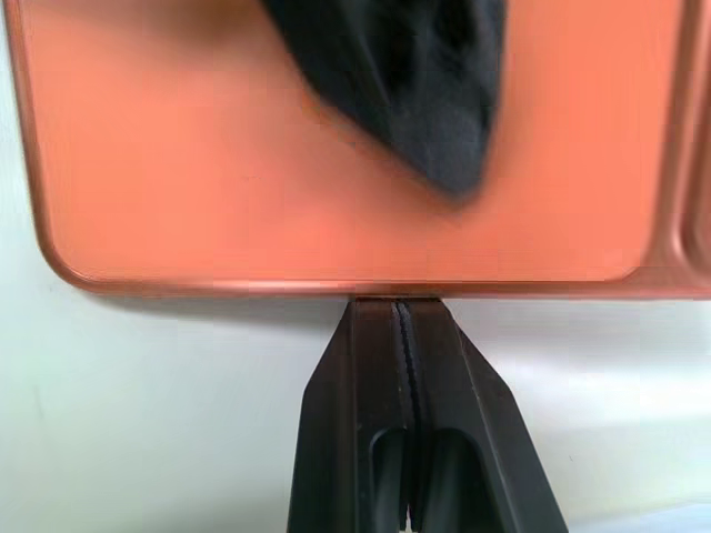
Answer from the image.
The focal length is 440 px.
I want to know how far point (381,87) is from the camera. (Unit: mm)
63 mm
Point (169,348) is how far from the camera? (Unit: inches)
3.7 in
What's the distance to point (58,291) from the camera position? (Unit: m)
0.090 m
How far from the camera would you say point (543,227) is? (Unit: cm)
7.4 cm
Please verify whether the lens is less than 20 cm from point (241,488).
Yes
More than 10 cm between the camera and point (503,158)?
No
